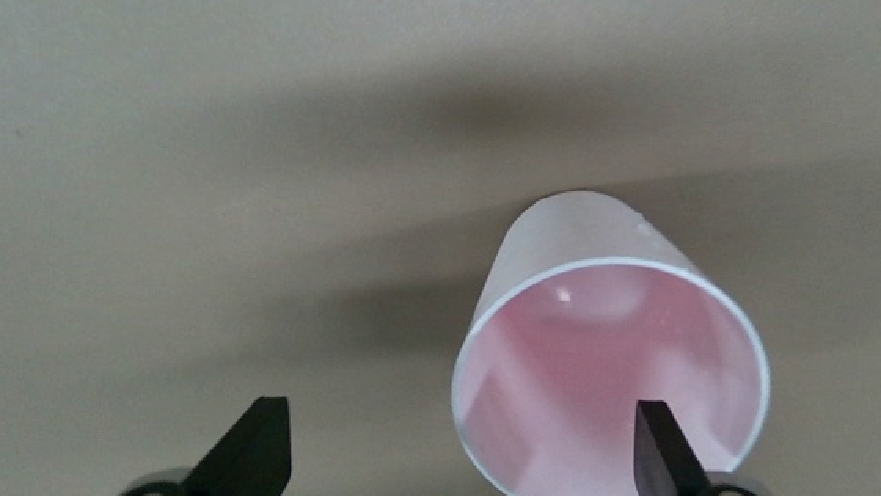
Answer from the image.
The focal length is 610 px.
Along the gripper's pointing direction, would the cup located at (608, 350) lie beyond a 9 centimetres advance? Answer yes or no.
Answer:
no
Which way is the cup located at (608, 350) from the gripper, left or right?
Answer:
right
